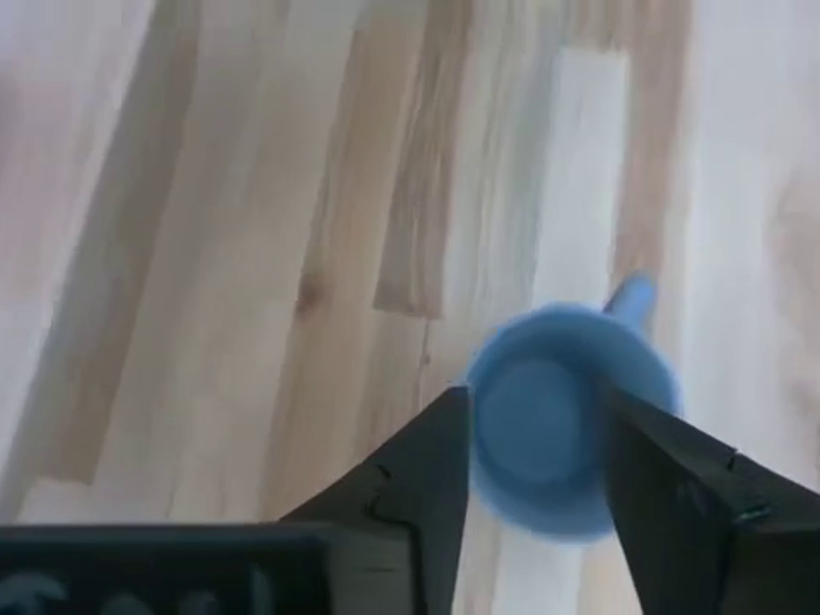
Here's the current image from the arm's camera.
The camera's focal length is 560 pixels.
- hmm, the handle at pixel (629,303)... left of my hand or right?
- Right.
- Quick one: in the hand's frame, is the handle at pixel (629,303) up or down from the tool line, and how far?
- Down 2.4 centimetres.
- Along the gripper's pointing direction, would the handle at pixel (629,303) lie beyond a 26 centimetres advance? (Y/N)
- N.
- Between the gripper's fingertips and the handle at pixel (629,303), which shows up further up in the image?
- The handle at pixel (629,303).
